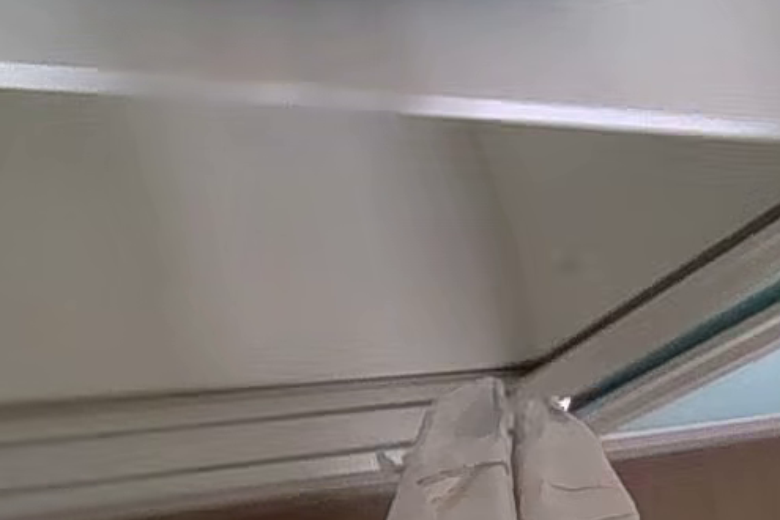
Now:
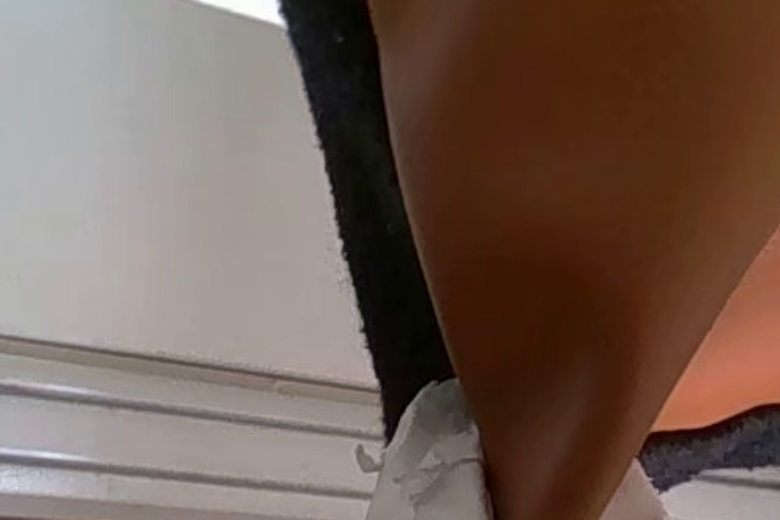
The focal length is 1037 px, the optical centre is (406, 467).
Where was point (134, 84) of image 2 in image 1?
out of view
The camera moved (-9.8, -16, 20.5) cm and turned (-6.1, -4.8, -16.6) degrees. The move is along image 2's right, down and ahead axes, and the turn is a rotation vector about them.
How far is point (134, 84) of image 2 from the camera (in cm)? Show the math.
Same point in image 1: out of view, so can't triangulate
Depth by eye ≈ 60.2 cm
